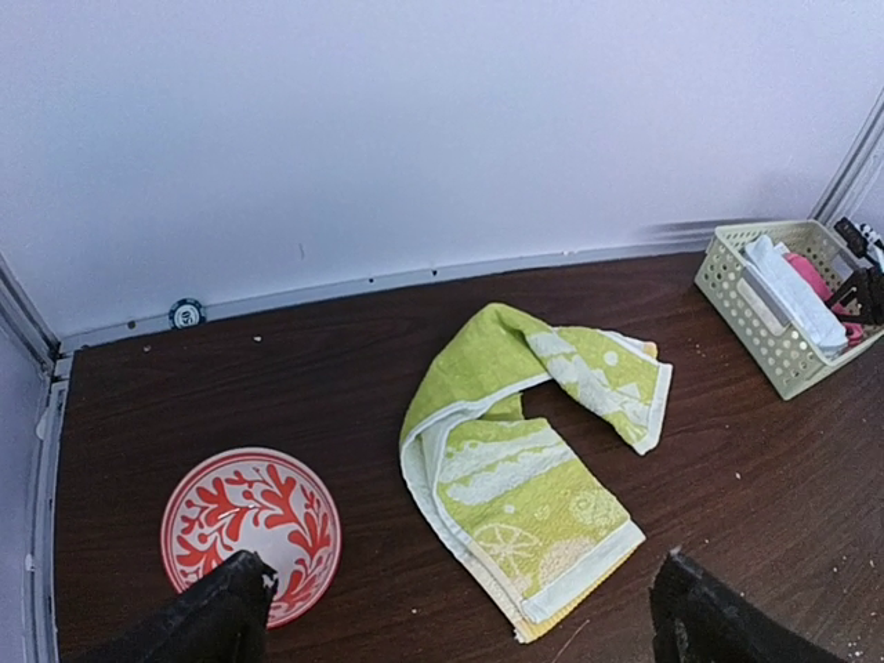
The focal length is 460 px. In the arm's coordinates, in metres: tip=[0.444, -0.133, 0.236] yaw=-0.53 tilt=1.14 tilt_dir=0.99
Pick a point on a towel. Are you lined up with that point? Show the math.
Towel: pixel (502, 489)
Going straight down, the gripper lands at: (414, 648)
Gap right in the picture ≈ 0.058 m
Gap up in the picture ≈ 0.119 m
Picture right, in the arm's axes = (cos(yaw), sin(yaw)) = (cos(-0.53), sin(-0.53)) = (0.863, -0.506)
Picture up, in the arm's axes = (-sin(yaw), cos(yaw)) = (0.506, 0.863)
Move = gap right × picture right + gap up × picture up = 0.058 × (0.863, -0.506) + 0.119 × (0.506, 0.863) = (0.110, 0.073) m
New position = tip + move = (0.444, -0.133) + (0.110, 0.073) = (0.554, -0.060) m
Distance to move = √(0.110² + 0.073²) = 0.132 m
Lined up (within 0.02 m)? 0.132 ≥ 0.02, so no
